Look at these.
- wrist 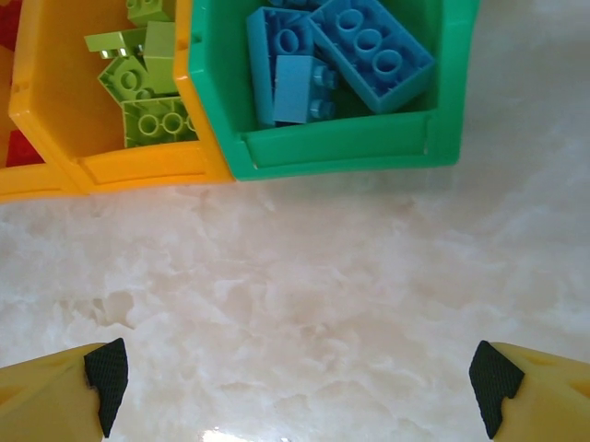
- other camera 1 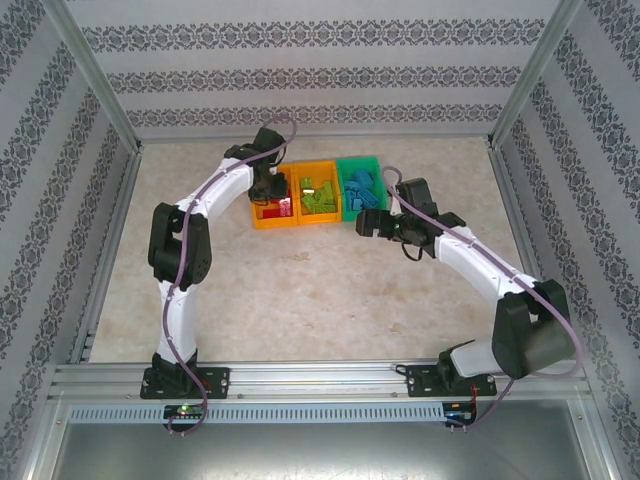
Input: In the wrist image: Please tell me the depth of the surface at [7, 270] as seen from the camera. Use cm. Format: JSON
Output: {"estimate_cm": 31.8}
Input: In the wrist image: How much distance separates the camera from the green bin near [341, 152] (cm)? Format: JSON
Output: {"estimate_cm": 18.1}
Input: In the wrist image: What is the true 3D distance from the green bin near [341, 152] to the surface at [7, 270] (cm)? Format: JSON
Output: {"estimate_cm": 31.9}
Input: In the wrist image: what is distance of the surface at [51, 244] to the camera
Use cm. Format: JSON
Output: {"estimate_cm": 30.3}
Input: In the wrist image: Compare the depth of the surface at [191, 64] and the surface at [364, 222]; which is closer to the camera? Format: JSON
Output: {"estimate": "surface at [191, 64]"}
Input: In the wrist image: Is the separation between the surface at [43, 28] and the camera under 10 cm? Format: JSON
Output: {"estimate": false}
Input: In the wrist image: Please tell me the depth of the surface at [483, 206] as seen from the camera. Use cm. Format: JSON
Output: {"estimate_cm": 19.2}
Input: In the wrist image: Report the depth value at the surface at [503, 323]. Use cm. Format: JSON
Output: {"estimate_cm": 18.2}
